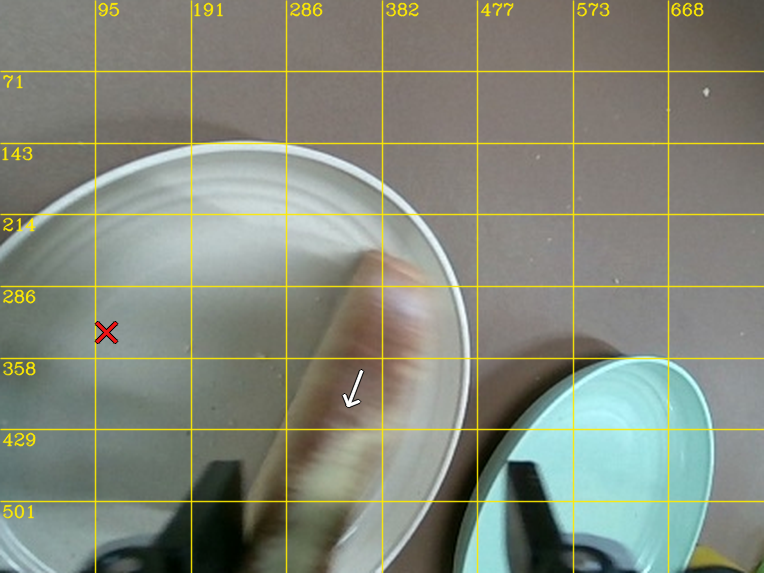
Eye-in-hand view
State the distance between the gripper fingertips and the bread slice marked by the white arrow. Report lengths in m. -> 0.022
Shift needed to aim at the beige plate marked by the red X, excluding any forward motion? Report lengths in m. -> 0.092 to the left, 0.023 up
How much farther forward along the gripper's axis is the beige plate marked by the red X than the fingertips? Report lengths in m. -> 0.067
